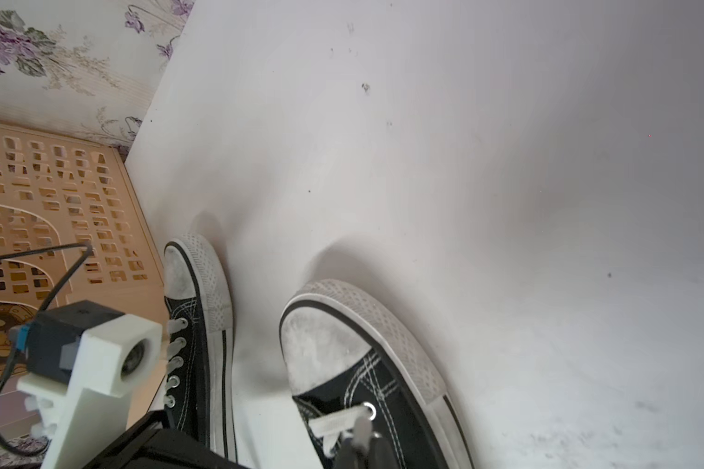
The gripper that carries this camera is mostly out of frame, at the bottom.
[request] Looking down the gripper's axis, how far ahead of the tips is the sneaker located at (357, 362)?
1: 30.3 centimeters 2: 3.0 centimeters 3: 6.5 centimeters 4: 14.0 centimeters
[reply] 3: 6.5 centimeters
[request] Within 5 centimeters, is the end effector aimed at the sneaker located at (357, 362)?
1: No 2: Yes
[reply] 2: Yes
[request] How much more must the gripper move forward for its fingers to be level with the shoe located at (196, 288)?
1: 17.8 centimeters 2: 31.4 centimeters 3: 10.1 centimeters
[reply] 1: 17.8 centimeters
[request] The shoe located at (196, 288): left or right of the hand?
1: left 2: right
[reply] 1: left
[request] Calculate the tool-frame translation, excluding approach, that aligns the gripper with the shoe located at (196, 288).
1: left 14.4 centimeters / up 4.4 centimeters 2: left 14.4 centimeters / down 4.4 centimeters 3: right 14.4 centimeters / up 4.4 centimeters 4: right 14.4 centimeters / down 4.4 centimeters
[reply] 2: left 14.4 centimeters / down 4.4 centimeters
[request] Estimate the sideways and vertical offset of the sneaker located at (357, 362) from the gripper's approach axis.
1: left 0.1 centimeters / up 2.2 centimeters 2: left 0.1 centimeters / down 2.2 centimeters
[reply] 2: left 0.1 centimeters / down 2.2 centimeters
